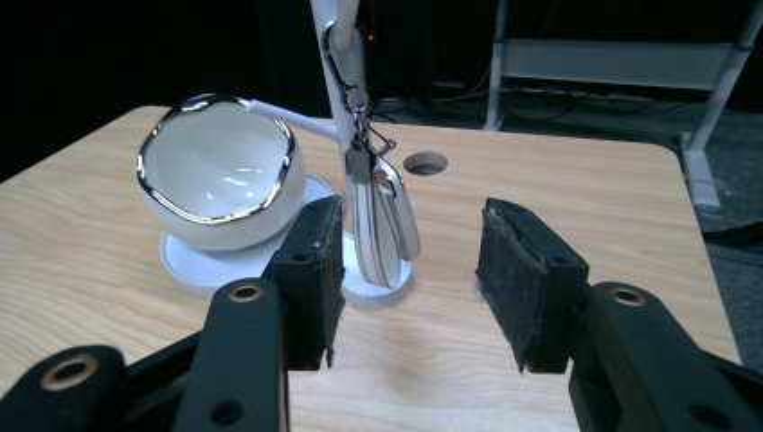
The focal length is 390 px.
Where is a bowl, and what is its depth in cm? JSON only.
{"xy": [220, 162], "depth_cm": 36.7}
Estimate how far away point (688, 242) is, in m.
0.312
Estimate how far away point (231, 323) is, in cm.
6.3
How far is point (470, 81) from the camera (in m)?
2.054
